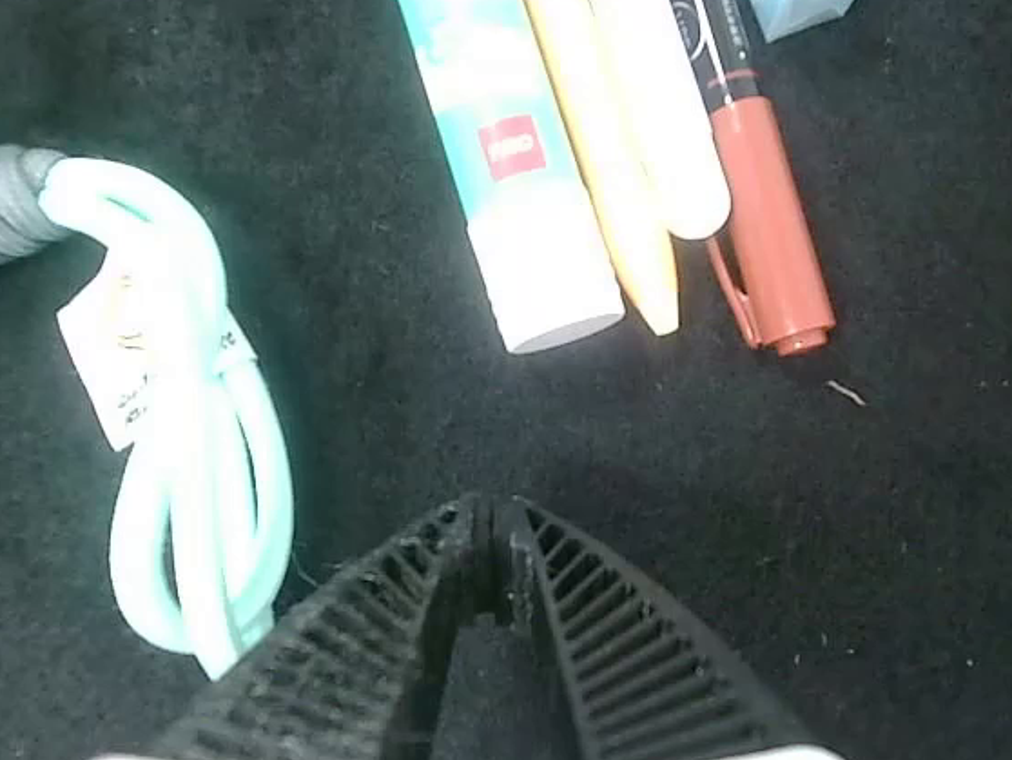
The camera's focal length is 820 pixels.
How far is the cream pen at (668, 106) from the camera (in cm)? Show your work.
Physical size ≈ 1.2 cm
Edges: (630, 119), (701, 96)
Apparent size = √((701 - 630)² + (119 - 96)²) = 75 px
Distance from the camera = focal length · physical size / apparent size = 820 · 1.2 / 75 = 13.1 cm
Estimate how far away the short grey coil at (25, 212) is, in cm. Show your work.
Physical size ≈ 1.9 cm
Edges: (25, 147), (25, 256)
Apparent size = 256 - 147 = 109 px
Distance from the camera = focal length · physical size / apparent size = 820 · 1.9 / 109 = 14.3 cm
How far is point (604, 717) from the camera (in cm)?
8.7
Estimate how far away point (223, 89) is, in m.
0.151
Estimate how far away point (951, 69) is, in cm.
14.7
